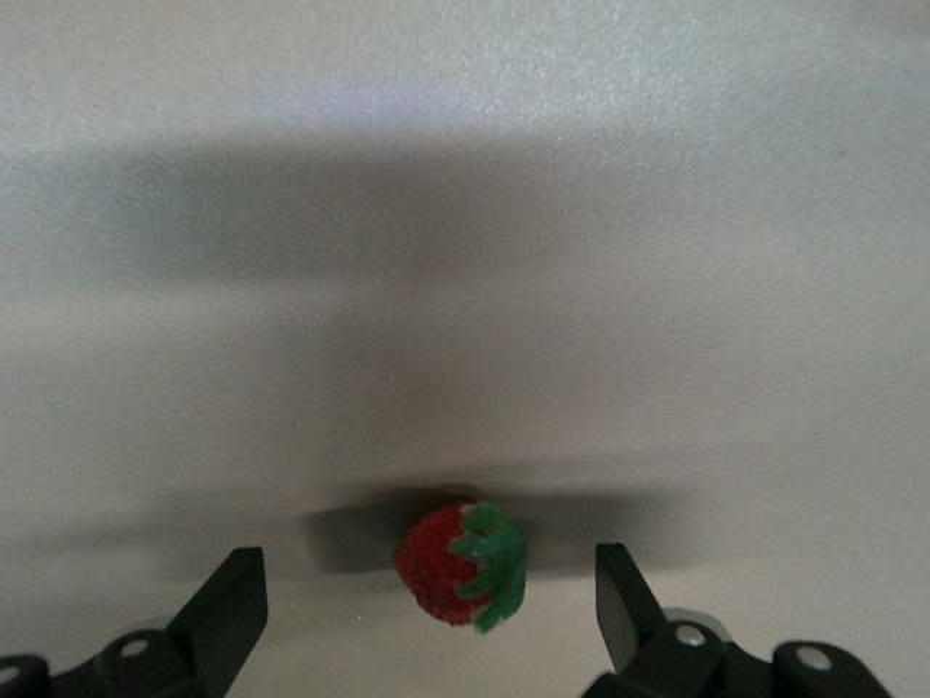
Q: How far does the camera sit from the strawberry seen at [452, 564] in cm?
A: 14.3
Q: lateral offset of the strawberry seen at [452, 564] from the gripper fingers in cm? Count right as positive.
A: +0.7
